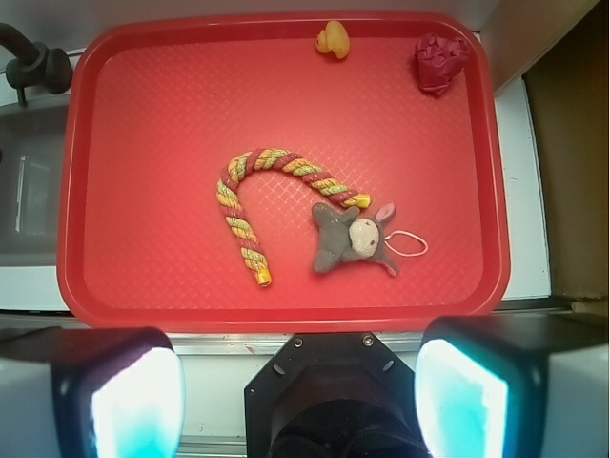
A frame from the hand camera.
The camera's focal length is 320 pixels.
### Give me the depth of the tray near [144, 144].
300 mm

